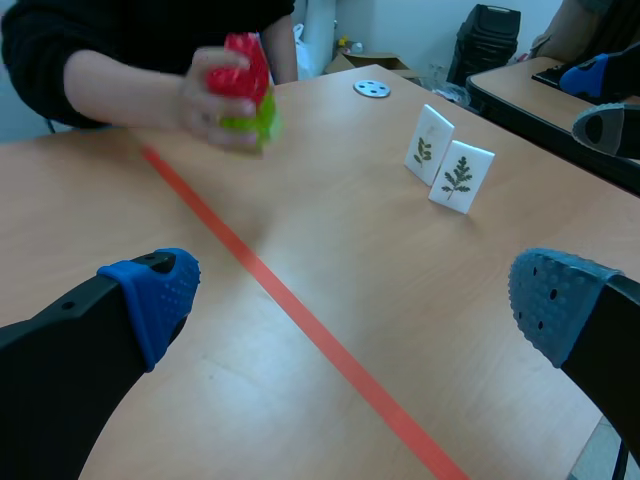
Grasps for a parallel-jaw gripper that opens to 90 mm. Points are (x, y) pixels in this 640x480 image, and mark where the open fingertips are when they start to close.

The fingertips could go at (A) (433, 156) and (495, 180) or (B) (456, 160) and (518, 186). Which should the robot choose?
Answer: A

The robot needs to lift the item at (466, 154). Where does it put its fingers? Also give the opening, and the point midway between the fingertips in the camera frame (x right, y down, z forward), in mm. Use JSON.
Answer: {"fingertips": [[436, 155], [493, 179]], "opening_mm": 78, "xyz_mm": [180, -103, 502]}

